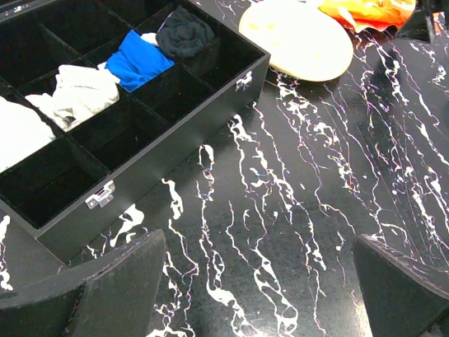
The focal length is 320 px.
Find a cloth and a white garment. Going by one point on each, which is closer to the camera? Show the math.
Cloth: at (137, 62), depth: about 39.7 cm
White garment: at (86, 90), depth: about 35.6 cm
Depths: 35.6 < 39.7
Answer: white garment
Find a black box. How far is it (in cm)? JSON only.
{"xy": [72, 189], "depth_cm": 35.5}
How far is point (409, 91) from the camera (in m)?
0.59
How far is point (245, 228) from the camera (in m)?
0.39
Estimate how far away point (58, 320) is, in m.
0.07
